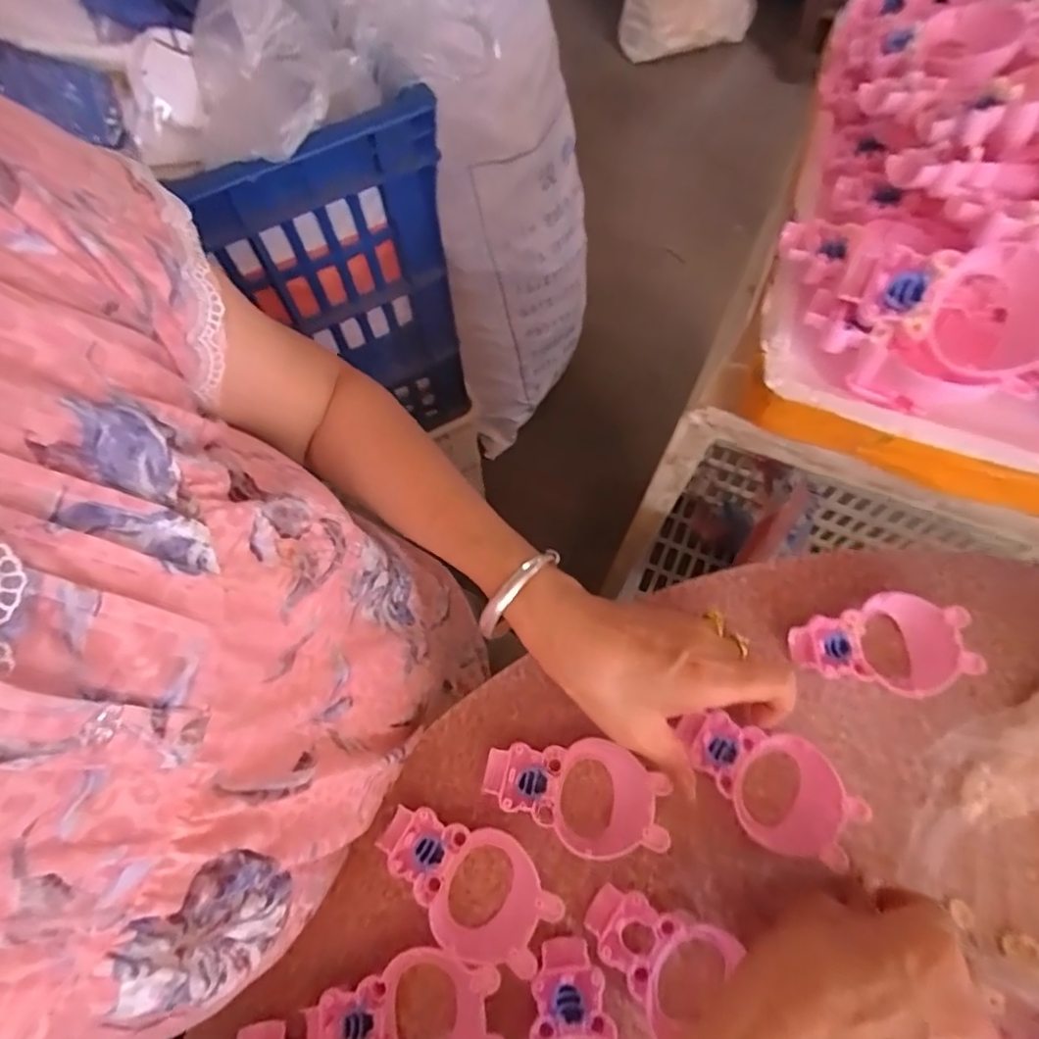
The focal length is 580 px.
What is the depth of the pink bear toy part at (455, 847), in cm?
31.9
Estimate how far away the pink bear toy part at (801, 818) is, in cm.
33.0
